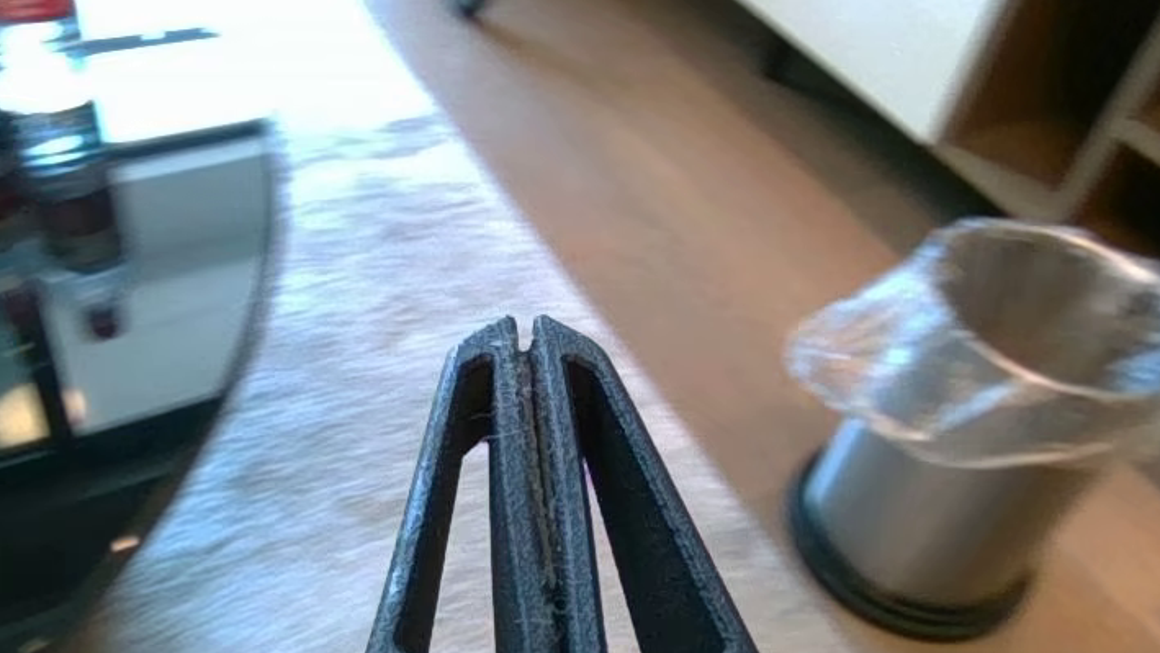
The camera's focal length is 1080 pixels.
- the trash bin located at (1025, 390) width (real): 23.8 centimeters
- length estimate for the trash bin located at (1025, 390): 36.2 centimeters
